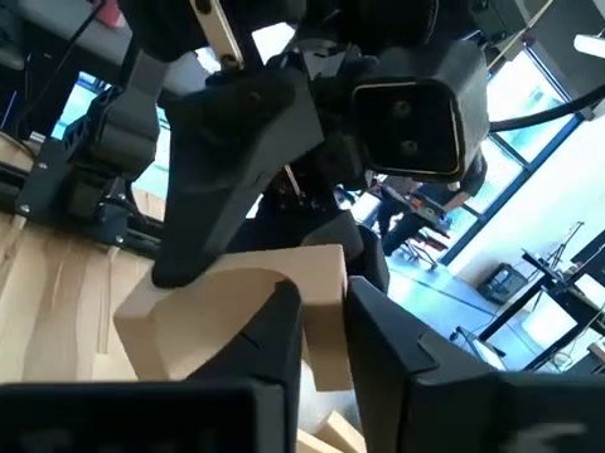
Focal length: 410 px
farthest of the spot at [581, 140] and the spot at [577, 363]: The spot at [581, 140]
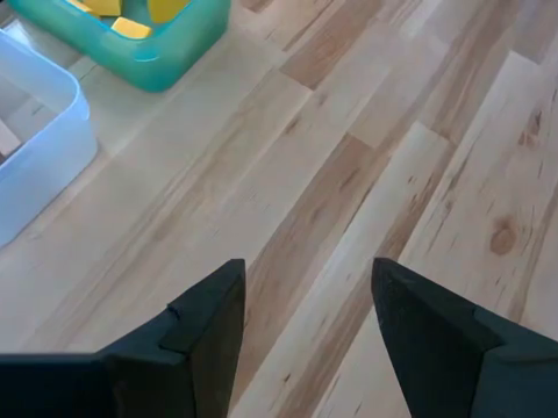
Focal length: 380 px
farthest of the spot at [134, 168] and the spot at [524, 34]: The spot at [524, 34]
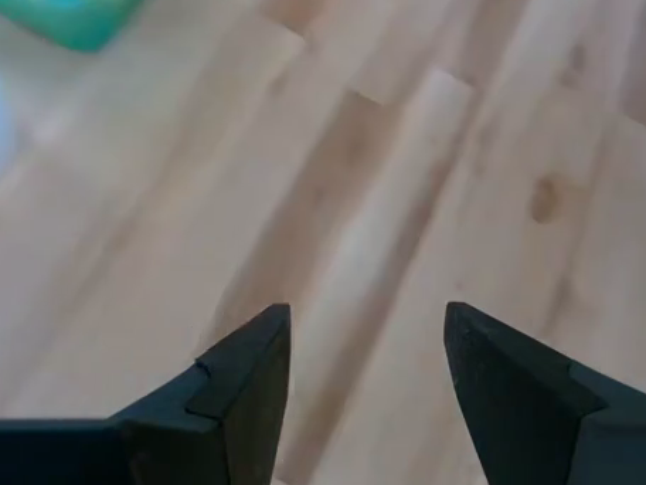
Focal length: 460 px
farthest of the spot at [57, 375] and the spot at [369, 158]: The spot at [369, 158]
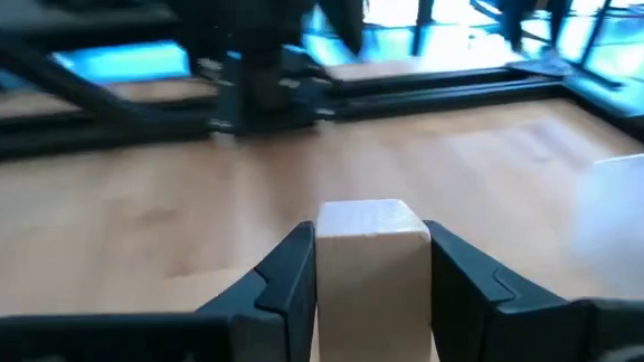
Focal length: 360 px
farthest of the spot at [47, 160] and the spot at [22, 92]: The spot at [22, 92]
